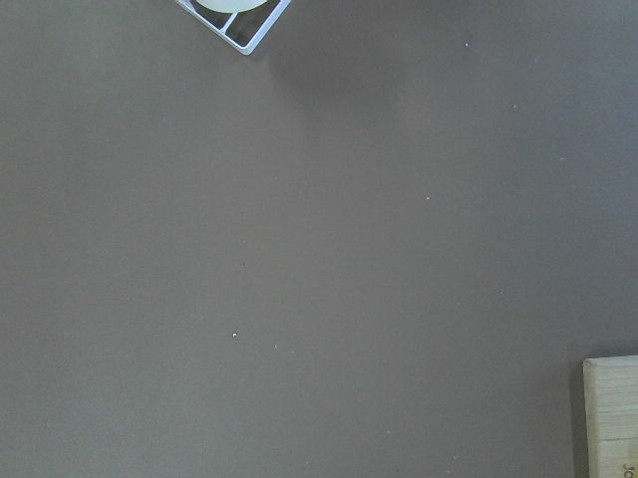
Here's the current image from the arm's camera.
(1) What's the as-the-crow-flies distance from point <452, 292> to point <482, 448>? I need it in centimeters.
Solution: Around 13.8 cm, point to point.
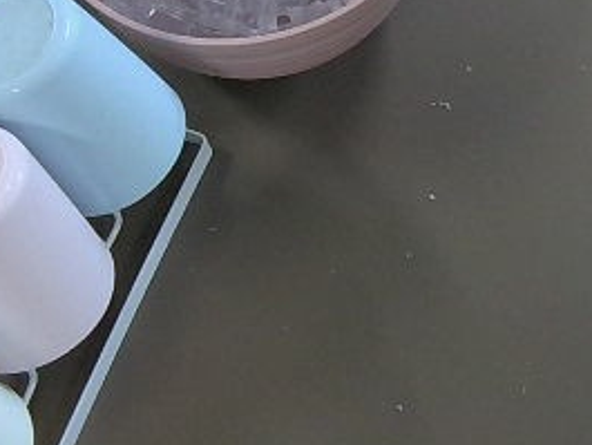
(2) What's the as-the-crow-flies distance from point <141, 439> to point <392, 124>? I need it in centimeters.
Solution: Around 20.4 cm, point to point.
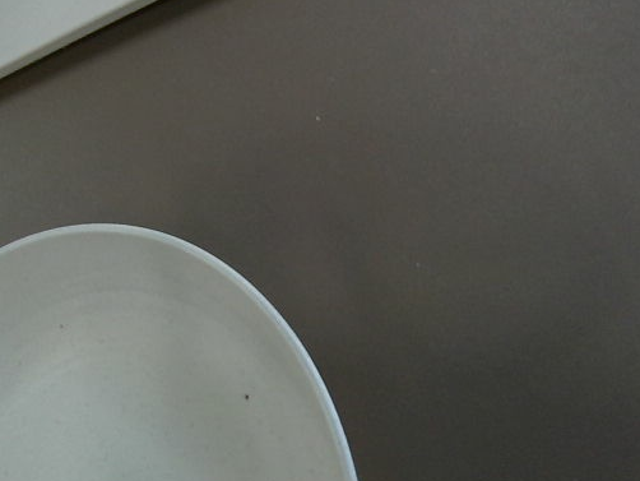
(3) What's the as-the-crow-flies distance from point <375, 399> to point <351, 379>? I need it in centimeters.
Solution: Around 1.2 cm, point to point.
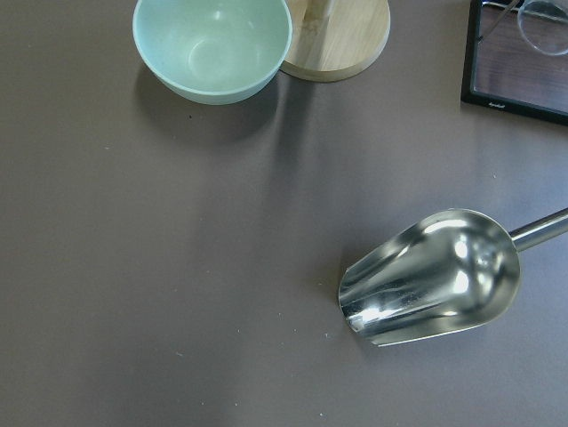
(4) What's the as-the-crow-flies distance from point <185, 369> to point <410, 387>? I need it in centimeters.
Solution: Around 19.0 cm, point to point.
